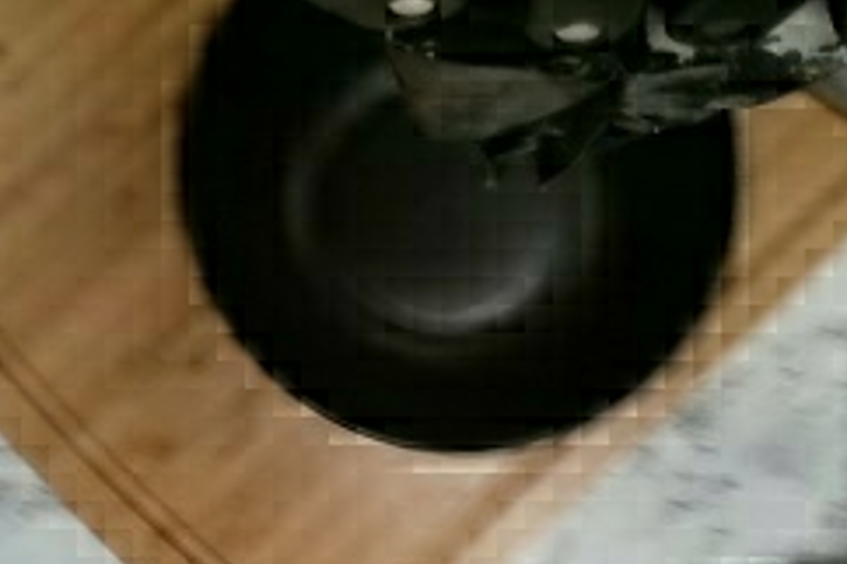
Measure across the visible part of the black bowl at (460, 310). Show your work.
True size ≈ 15.8 cm
Edge pixels: (182, 170), (693, 318)
Size in the image = √((693 - 182)² + (318 - 170)²) = 532 px
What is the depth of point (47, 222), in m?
0.39
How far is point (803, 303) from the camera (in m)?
0.40
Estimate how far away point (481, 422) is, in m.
0.33
